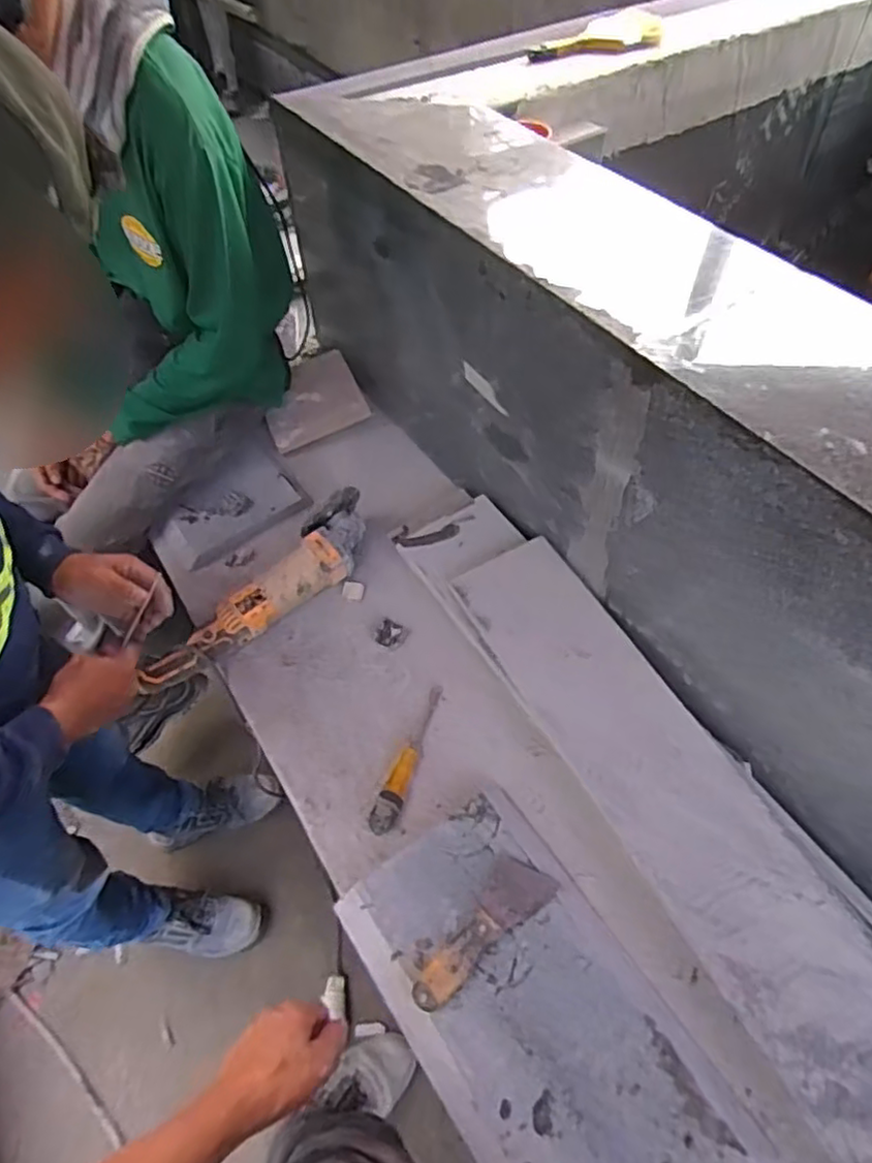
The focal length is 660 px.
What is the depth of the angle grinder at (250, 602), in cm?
90.5
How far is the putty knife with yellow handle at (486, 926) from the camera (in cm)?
66.0
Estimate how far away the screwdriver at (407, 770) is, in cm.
79.0
